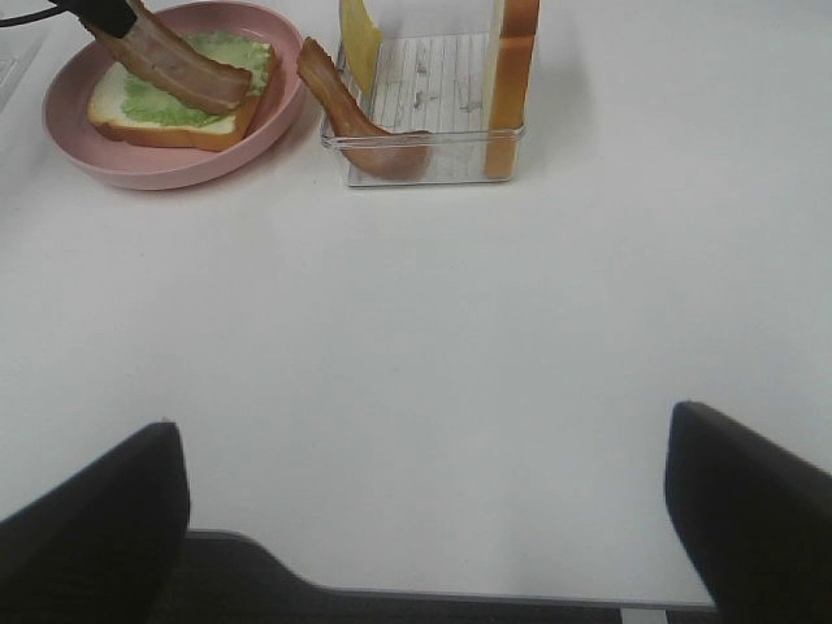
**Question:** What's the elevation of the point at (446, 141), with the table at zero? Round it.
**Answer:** Around 4 centimeters.

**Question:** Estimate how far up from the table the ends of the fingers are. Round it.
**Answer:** Around 21 centimeters.

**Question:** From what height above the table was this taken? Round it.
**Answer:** Around 33 centimeters.

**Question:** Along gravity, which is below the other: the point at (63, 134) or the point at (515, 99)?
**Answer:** The point at (63, 134).

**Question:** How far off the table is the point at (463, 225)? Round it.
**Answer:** Around 0 centimeters.

